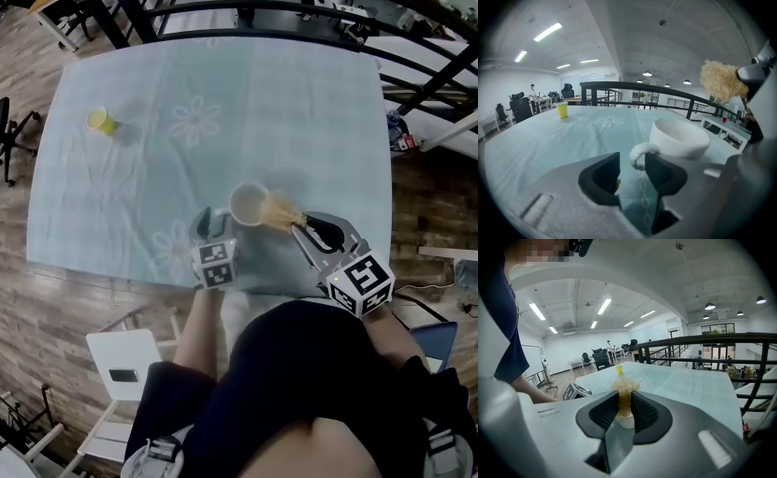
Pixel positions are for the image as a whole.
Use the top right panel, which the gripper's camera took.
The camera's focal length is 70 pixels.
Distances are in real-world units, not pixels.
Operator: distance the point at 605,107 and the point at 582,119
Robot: 1.0 feet
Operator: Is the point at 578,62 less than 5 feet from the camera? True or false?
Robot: false
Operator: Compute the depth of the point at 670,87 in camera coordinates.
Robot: 18.4 feet
